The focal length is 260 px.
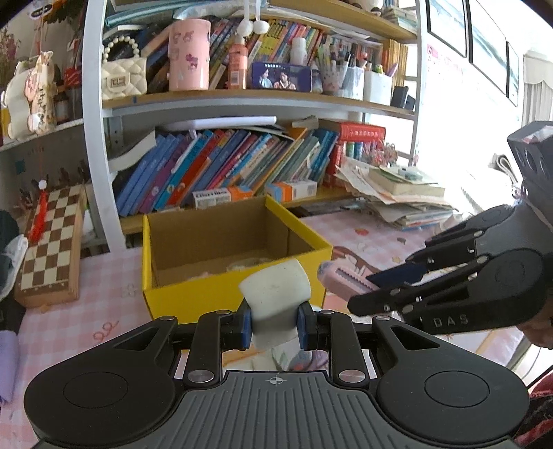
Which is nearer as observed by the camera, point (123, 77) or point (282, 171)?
point (123, 77)

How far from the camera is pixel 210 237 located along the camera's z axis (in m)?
0.476

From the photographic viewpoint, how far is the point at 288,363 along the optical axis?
0.247m

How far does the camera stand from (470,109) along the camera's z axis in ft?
4.139

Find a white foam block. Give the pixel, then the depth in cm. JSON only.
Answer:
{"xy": [275, 294], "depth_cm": 13.0}

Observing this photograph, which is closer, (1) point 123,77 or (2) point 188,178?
(1) point 123,77

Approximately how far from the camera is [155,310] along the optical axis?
10.03 inches

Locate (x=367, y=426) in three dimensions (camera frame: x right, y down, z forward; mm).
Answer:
(19, 40, 41)

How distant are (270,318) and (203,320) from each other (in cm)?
4.2

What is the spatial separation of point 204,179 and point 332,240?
1.142 ft

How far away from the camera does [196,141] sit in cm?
57.0

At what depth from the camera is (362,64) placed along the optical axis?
0.552m

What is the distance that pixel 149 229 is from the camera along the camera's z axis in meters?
0.403

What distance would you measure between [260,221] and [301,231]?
13.8 centimetres

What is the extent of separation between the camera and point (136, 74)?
15.12 inches

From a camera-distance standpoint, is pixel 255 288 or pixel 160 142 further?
pixel 160 142

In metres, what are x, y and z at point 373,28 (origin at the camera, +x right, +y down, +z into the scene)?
(0.290, -0.636, 0.548)

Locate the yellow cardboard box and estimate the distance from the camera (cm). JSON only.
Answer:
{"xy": [194, 297], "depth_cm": 26.9}

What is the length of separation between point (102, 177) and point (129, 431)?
539mm

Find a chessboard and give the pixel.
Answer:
[52,245]
